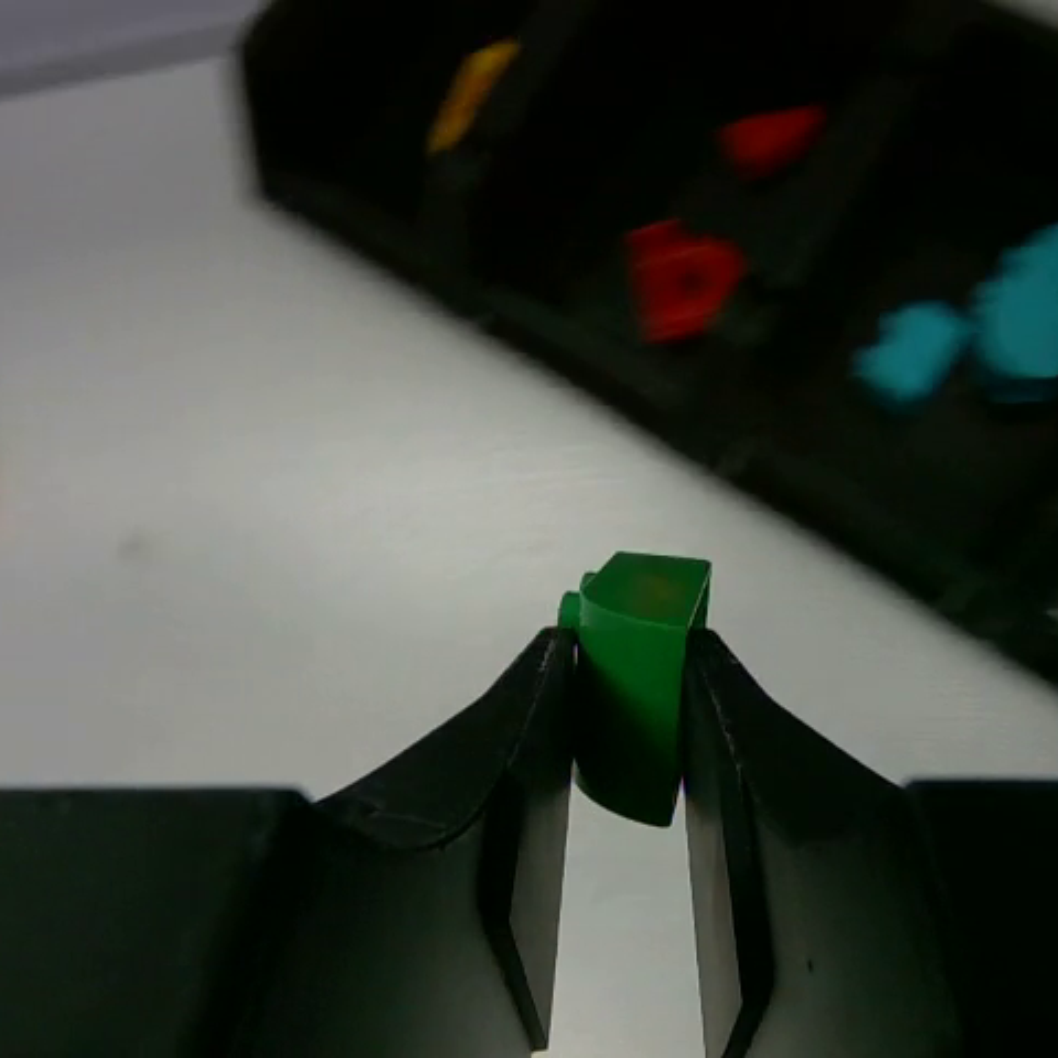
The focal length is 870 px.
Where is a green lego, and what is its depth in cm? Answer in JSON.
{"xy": [629, 611], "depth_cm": 13.1}
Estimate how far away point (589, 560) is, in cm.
36.0
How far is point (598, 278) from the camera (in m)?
0.38
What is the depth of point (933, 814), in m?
0.04
